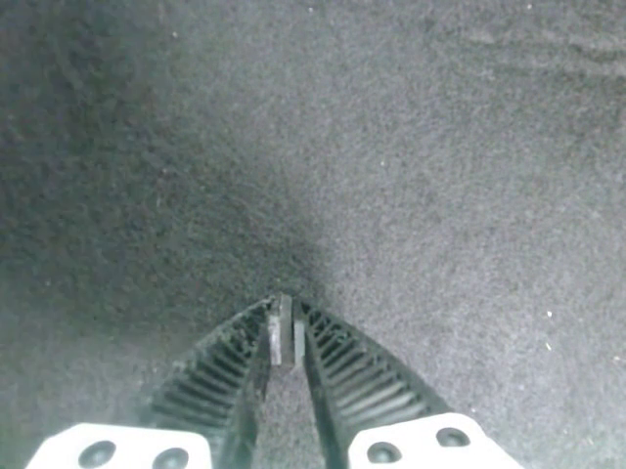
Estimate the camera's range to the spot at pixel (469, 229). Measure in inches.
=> 5.1 inches
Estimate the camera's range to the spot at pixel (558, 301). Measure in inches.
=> 5.2 inches
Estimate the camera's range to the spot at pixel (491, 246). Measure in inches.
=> 5.1 inches
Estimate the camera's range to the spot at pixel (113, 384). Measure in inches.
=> 5.3 inches
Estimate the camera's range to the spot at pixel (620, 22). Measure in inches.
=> 4.7 inches
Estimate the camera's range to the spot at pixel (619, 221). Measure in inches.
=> 5.1 inches
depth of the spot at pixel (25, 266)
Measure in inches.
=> 5.0 inches
